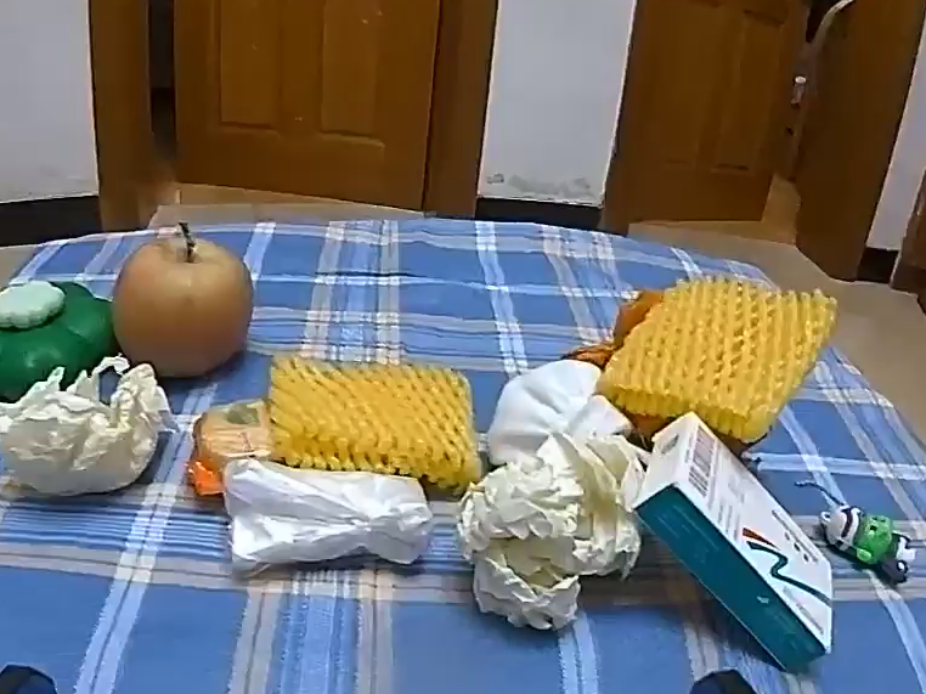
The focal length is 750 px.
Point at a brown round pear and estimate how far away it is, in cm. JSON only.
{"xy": [185, 312], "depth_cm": 31.6}
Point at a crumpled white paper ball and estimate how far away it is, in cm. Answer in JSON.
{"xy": [79, 434], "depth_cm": 25.0}
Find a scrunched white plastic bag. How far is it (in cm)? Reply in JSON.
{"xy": [328, 519], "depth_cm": 24.9}
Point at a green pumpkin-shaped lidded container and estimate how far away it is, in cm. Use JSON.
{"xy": [30, 349], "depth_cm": 31.7}
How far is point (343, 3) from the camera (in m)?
1.75
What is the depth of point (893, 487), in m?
0.32
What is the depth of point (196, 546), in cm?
26.2
